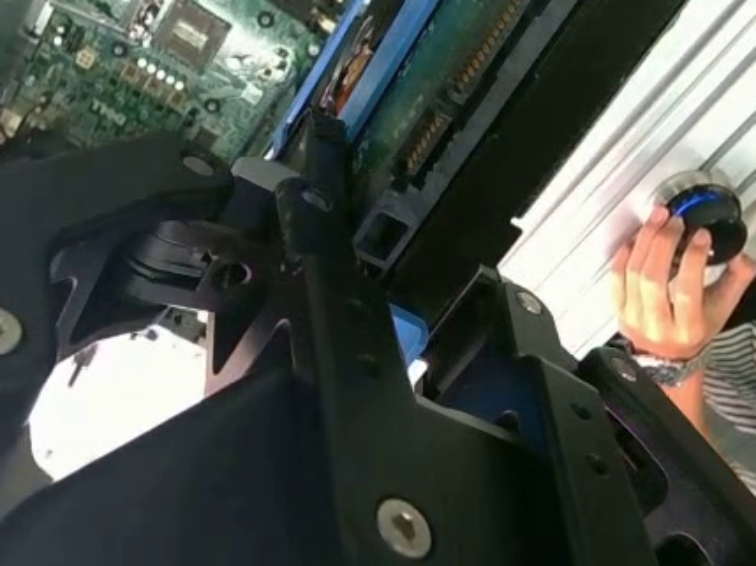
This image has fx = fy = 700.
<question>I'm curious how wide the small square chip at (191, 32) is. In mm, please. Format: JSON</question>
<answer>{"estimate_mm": 42}</answer>
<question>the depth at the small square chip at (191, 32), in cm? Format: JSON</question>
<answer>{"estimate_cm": 48.1}</answer>
